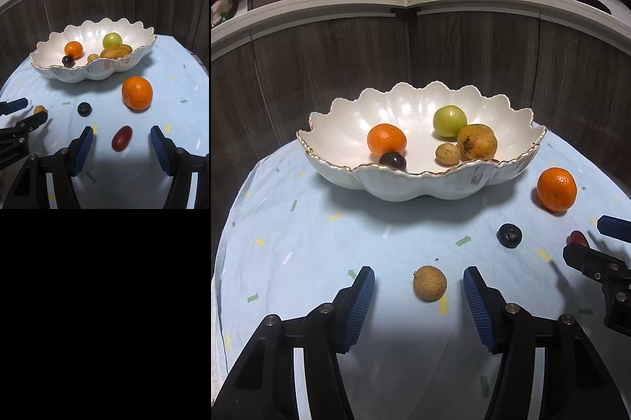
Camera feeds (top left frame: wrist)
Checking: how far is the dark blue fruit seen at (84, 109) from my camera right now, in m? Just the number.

0.157

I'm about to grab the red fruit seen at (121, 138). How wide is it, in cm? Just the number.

1.9

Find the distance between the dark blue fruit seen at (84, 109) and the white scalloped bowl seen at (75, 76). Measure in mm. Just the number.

49

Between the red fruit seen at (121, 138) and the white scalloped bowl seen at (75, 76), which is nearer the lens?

red fruit

